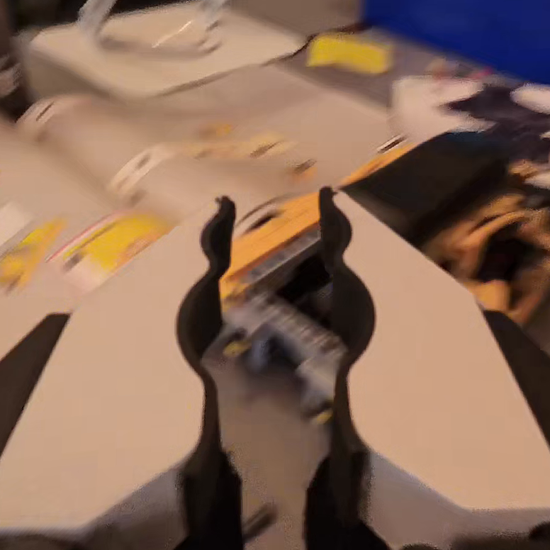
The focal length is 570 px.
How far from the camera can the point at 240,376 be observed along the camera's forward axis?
0.261m

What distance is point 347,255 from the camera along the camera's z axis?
0.108 meters

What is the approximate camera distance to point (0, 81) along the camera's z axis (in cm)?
39.7

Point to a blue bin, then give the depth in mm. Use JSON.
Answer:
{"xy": [467, 6], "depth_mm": 562}

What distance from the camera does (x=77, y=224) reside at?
0.278m

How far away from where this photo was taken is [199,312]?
9.9 centimetres

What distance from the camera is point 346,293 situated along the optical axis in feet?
0.356

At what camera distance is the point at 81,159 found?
34.8 cm
